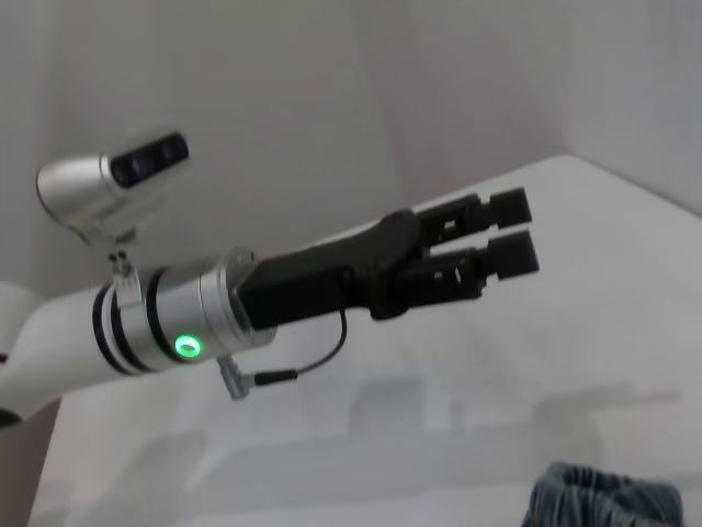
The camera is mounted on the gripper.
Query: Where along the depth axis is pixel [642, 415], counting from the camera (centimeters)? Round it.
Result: Maybe 44 cm.
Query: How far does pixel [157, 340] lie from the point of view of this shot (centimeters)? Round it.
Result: Around 38 cm.
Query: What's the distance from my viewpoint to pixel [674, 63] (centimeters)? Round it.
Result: Around 57 cm.
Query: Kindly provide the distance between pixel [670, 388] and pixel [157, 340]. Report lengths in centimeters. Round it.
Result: They're about 33 cm apart.
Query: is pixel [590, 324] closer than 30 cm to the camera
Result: no
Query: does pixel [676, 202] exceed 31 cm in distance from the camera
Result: yes
